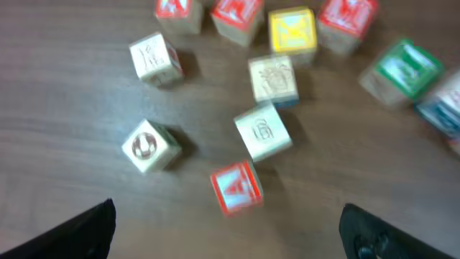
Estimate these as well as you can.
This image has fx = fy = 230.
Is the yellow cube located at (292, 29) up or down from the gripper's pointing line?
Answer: up
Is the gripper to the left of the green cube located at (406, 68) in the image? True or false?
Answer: true
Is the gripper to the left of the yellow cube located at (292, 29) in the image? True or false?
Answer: true
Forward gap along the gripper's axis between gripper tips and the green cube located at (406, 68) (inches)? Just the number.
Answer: 3.5
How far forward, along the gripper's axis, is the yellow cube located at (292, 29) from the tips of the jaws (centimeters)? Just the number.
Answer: 11.5
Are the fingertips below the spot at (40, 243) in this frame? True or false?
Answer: false
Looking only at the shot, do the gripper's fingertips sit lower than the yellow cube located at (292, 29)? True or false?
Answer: true
